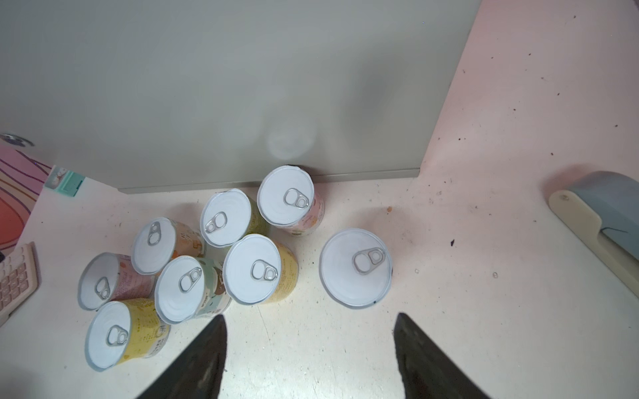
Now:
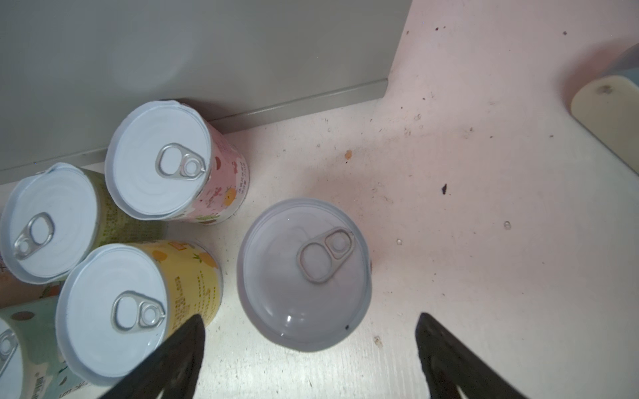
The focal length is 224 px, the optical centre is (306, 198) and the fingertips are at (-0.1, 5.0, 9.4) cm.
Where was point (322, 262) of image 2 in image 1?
[366, 263]
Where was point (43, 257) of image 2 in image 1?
[219, 234]
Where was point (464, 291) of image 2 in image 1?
[458, 313]
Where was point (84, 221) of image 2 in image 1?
[241, 220]
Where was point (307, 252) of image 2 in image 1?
[358, 257]
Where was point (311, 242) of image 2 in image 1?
[361, 252]
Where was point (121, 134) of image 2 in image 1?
[267, 179]
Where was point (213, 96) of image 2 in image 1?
[316, 165]
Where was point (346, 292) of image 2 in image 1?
[377, 281]
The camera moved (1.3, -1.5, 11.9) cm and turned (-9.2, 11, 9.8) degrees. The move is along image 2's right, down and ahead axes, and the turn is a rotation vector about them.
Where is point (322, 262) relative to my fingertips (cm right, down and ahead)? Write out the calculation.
Match in image 1: (366, 263)
Lens distortion: small, but non-square pixels can throw off triangulation
Depth ~ 12.0 cm
Right of the camera ~ 0.9 cm
Down from the camera ~ 3.2 cm
From the fingertips = (right, down, depth) - fingertips = (0.9, 3.2, 12.0) - (-0.1, 5.0, 9.4) = (1.0, -1.8, 2.6) cm
If I closed now, would that point be between the fingertips? no
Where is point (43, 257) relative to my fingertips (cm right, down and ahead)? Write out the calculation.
Match in image 1: (219, 234)
Lens distortion: small
With the camera's turn undone = (219, 234) rotated by (9.2, -11, -9.8) degrees = (172, 219)
Disparity in x = 172 - 43 = 129 px
Pixels from centre = 172 - 306 = -134 px
Depth = (focal length * move right - pixels from centre * move ahead) / disparity = (224 * 1.3 - (-134) * 11.9) / 129 = (291.2 - (-1594.6)) / 129 = 1885.8 / 129 = 14.6 cm
Right of the camera ~ -17.2 cm
Down from the camera ~ 3.6 cm
From the fingertips = (right, down, depth) - fingertips = (-17.2, 3.6, 14.6) - (-0.1, 5.0, 9.4) = (-17.1, -1.4, 5.2) cm
If I closed now, would that point be between the fingertips? no
